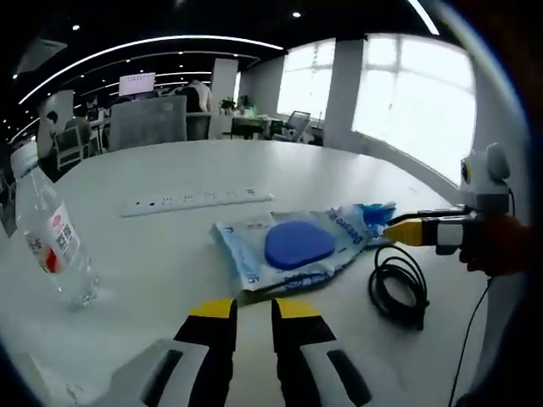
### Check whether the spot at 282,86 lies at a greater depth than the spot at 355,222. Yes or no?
yes

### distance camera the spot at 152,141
That's 82.1 cm.

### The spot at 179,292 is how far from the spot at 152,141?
Somewhere around 98.2 cm.

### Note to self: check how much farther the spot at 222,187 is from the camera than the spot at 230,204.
The spot at 222,187 sits 4.9 cm further back.

